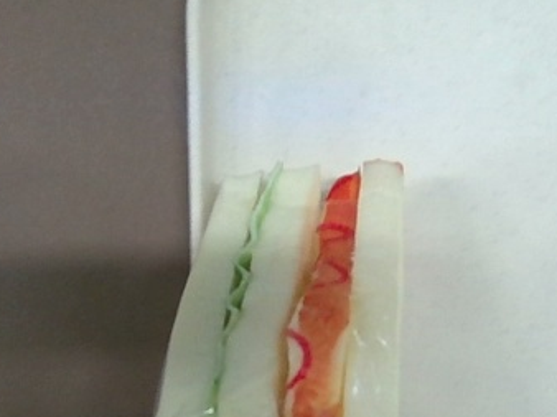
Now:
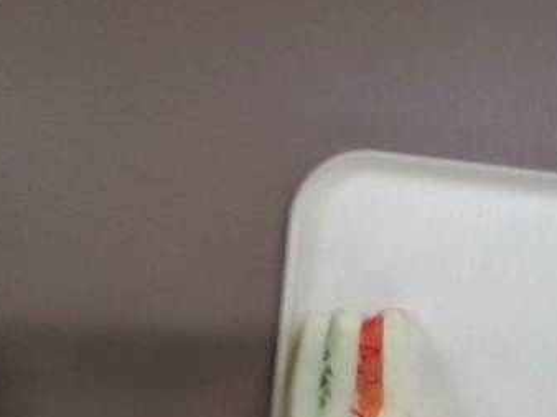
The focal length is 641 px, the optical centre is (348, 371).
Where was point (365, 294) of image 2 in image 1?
[325, 146]
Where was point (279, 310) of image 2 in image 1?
[188, 187]
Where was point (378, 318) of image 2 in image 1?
[350, 180]
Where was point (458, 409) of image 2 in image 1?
[484, 324]
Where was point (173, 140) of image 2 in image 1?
out of view
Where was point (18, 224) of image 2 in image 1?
out of view
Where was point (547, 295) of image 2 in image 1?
out of view
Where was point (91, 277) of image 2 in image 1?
out of view
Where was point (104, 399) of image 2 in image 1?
out of view
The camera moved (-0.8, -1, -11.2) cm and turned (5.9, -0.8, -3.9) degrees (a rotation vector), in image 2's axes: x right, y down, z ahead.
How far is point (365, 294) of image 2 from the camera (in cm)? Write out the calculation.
Match in image 1: (325, 146)
Lens distortion: small
With the camera's turn undone = (325, 146) rotated by (-5.9, 0.8, 3.9) degrees = (347, 217)
Disparity in y = 217 - 294 = -77 px
Pixels from centre = 217 - 371 = -154 px
Depth = (focal length · move down - pixels from centre · move ahead) / disparity = (641 · (-1) - (-154) · (-11.2)) / (-77) = (-641 - 1724.8) / (-77) = -2365.8 / (-77) = 30.7 cm
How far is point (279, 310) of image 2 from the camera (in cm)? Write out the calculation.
Match in image 1: (188, 187)
Lens distortion: small
With the camera's turn undone = (188, 187) rotated by (-5.9, 0.8, 3.9) degrees = (212, 247)
Disparity in x = 212 - 279 = -67 px
Pixels from centre = 212 - 348 = -136 px
Depth = (focal length · move right - pixels from centre · move ahead) / disparity = (641 · (-0.8) - (-136) · (-11.2)) / (-67) = (-512.8 - 1523.2) / (-67) = -2036 / (-67) = 30.4 cm
